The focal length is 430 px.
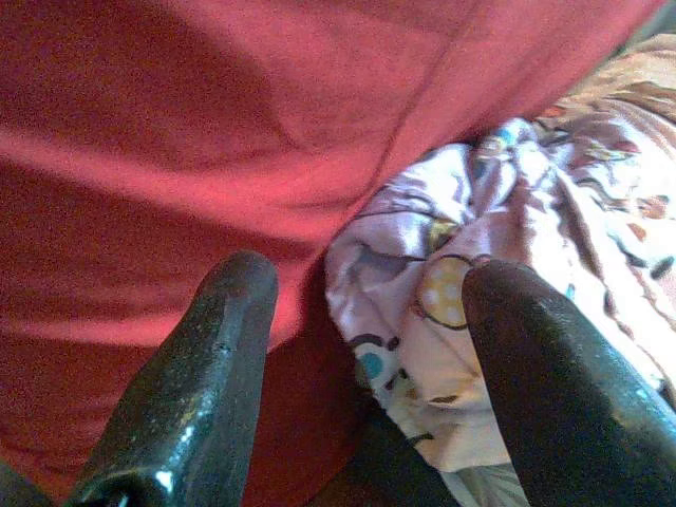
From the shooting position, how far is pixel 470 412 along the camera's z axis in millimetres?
273

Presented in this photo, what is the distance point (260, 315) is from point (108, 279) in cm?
7.2

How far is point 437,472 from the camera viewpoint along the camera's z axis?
1.196 ft

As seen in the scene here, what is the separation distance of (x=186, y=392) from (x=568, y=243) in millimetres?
302

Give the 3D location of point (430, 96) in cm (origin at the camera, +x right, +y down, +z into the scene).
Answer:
(4.4, -7.4, 20.2)

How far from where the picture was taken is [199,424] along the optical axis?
5.6 centimetres

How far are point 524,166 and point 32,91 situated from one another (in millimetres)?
367

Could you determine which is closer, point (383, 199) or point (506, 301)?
point (506, 301)

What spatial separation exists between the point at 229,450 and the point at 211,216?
8.8 cm

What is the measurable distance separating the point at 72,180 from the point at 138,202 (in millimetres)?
18

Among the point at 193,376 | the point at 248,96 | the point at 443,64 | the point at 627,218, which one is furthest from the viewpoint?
the point at 627,218

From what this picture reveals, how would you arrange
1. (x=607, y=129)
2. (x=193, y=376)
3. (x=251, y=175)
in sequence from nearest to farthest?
(x=193, y=376) < (x=251, y=175) < (x=607, y=129)

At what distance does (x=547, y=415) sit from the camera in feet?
0.22

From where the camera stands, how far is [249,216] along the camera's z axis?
0.15m

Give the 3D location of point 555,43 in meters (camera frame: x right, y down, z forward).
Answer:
(0.154, -0.147, 0.298)

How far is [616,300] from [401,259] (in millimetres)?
151

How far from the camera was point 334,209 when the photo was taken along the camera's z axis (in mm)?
224

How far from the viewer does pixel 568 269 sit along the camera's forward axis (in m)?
0.28

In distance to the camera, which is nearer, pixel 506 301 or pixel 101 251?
pixel 506 301

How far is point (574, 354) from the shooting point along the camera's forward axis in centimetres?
6.3

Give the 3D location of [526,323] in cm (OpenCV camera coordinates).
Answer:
(3.3, 1.2, 7.3)

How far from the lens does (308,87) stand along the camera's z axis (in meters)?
0.13

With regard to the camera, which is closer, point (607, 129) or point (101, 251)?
point (101, 251)
